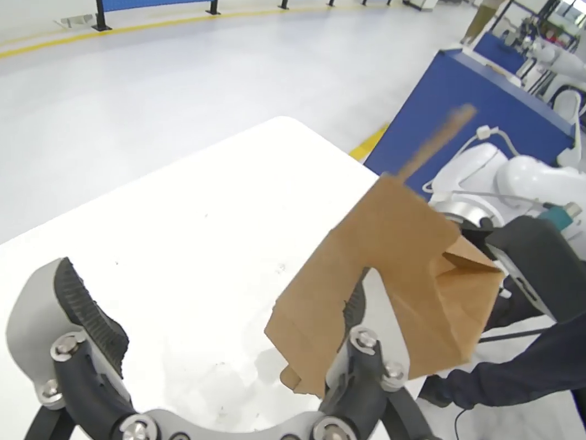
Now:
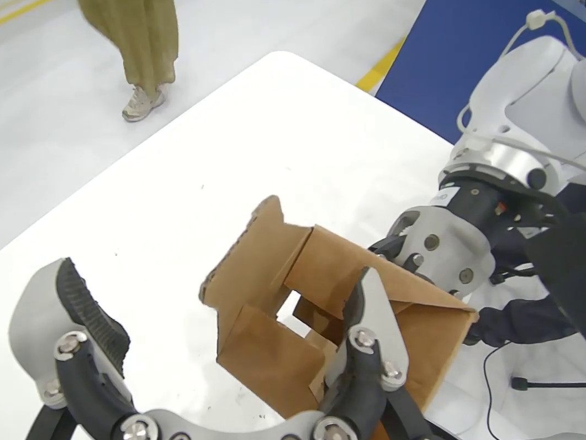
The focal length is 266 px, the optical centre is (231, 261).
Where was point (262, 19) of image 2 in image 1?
[269, 89]
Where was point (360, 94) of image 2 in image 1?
[353, 162]
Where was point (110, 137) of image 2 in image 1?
[116, 166]
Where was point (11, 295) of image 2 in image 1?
[8, 285]
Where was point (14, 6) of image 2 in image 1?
[47, 36]
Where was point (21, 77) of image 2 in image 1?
[42, 99]
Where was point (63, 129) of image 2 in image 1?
[73, 151]
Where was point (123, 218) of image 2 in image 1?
[132, 230]
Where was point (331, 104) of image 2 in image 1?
[327, 164]
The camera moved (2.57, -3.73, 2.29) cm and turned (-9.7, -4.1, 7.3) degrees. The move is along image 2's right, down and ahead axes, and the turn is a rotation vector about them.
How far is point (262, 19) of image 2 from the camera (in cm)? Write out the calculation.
Same point in image 1: (269, 89)
Lens distortion: too large to triangulate
Depth by eye ≈ 185.8 cm
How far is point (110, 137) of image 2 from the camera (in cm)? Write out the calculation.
Same point in image 1: (116, 166)
Lens distortion: small
Without the rotation = (116, 166) rotated by (9.7, 4.1, -7.3) degrees = (116, 131)
Disparity in x = 116 − 110 = 6 px, too small to triangulate
Depth by eye ≈ 136.1 cm
